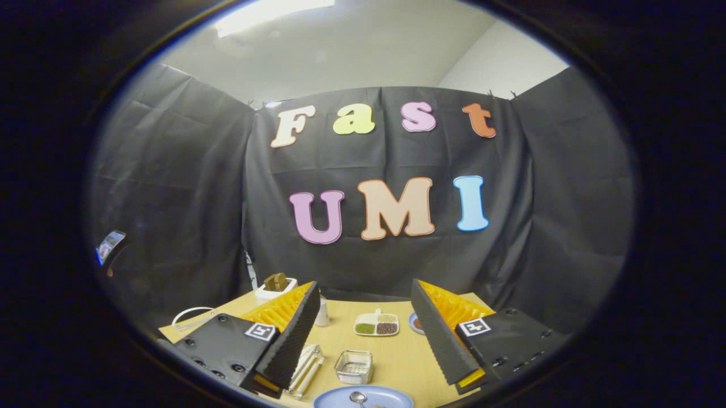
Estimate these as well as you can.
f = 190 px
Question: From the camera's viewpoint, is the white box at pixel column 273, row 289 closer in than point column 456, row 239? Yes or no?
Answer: Yes.

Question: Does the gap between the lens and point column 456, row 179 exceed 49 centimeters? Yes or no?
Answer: Yes.

